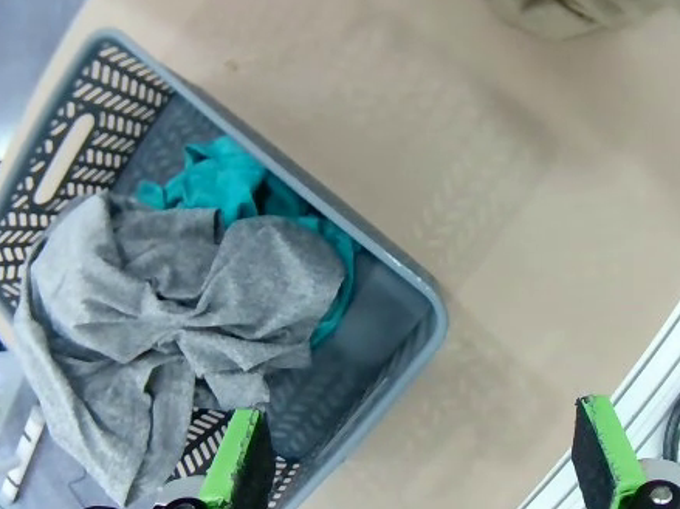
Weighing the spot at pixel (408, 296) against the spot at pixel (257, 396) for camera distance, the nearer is the spot at pixel (257, 396).
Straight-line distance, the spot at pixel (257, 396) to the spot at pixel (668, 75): 15.1 inches.
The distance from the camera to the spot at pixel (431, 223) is 16.6 inches.
